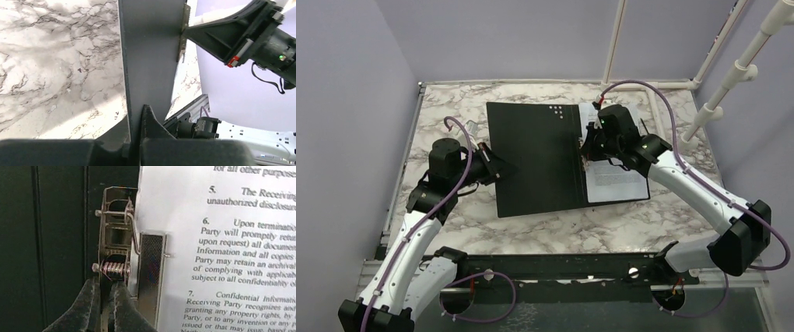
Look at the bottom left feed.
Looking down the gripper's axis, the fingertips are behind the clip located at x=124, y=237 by 0.010 meters.
